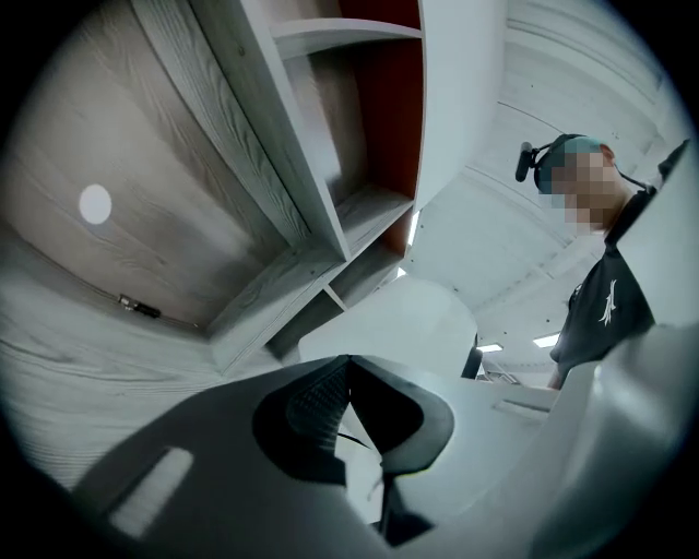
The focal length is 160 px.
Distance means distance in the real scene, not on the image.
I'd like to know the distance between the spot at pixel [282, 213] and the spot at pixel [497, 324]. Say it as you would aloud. three hundred sixty-six centimetres
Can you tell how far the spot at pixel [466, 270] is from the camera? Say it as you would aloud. two hundred twenty-nine centimetres
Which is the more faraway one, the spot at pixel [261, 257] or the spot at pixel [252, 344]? the spot at pixel [261, 257]
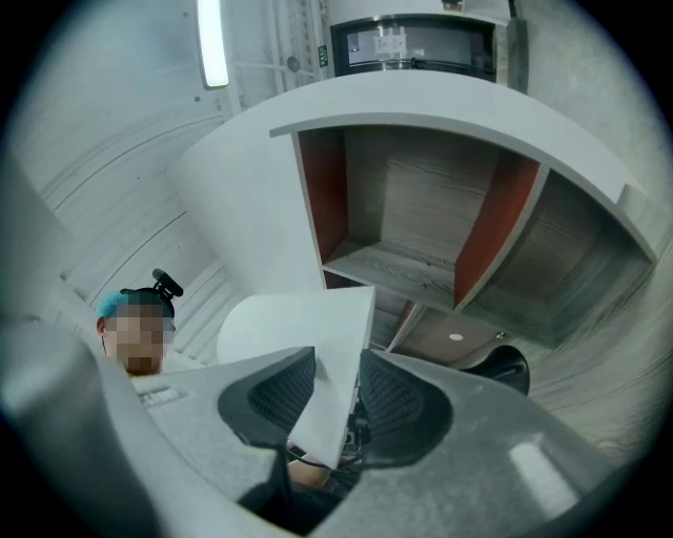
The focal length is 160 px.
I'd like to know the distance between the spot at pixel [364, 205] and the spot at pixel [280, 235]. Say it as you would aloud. thirty-eight centimetres
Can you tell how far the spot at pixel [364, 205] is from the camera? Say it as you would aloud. thirty-two centimetres
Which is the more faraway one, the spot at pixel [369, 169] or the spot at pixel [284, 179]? the spot at pixel [284, 179]
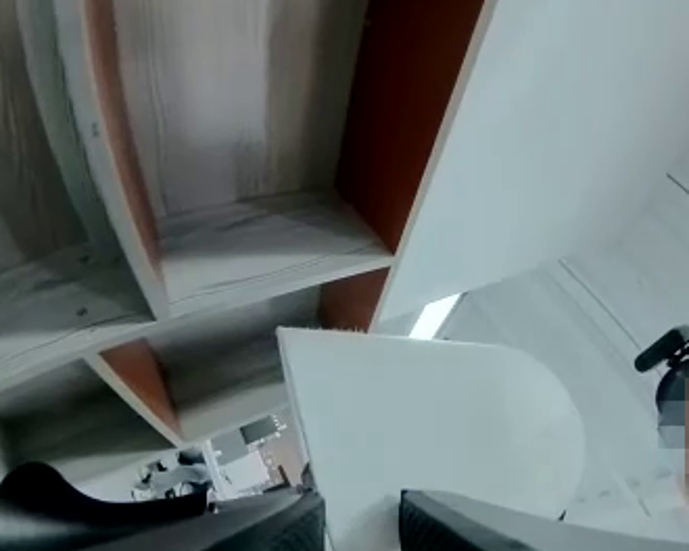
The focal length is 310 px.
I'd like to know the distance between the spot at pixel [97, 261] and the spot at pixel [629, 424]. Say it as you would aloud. two hundred eighteen centimetres
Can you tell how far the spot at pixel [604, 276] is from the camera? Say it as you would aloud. one hundred thirty-two centimetres
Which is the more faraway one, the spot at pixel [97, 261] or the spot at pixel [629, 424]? the spot at pixel [629, 424]
